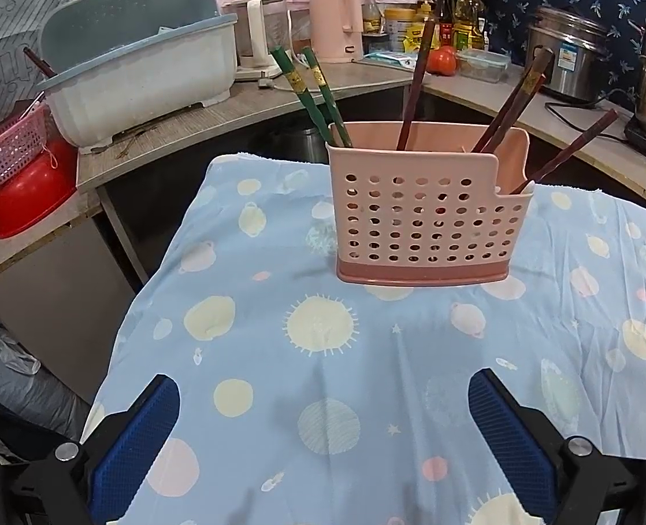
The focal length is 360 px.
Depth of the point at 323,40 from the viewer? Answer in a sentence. From the viewpoint of this photo, the point at 323,40 is 0.837 meters away.
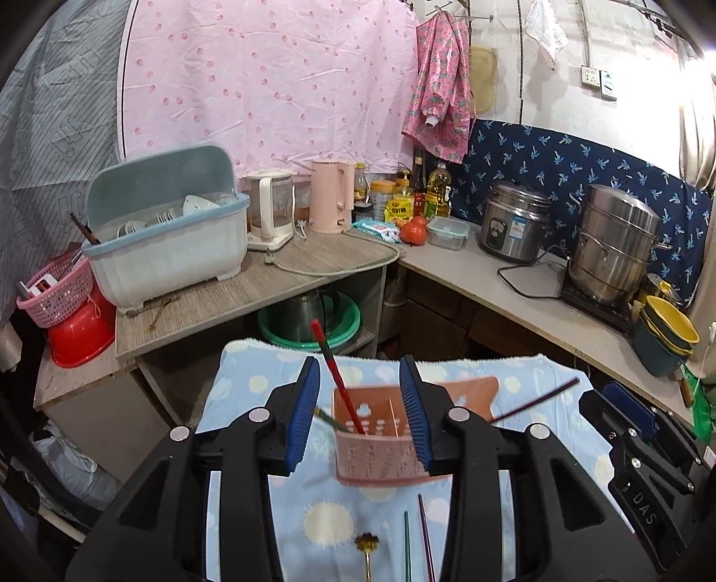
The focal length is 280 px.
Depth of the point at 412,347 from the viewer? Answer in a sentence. From the viewpoint of this photo, the point at 412,347 is 1.093 meters away.
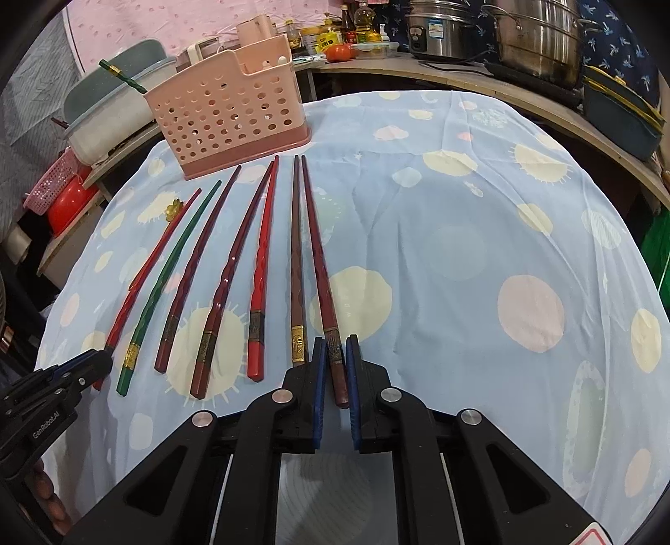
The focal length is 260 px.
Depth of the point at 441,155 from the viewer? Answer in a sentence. From the viewpoint of this photo, the point at 441,155 is 0.209 meters away.
